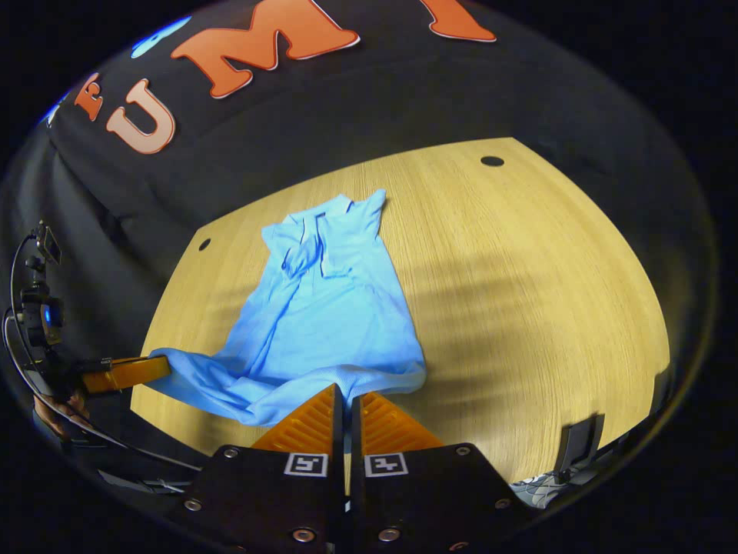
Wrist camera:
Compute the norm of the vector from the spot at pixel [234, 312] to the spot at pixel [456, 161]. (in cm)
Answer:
56.6 cm
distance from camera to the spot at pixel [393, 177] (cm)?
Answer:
49.6 cm
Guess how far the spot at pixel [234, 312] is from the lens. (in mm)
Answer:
382 mm
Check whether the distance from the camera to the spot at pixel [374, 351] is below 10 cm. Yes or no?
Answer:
no
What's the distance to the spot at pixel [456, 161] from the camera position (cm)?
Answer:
46.6 cm
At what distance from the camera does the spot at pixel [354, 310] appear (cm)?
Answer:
29.9 cm
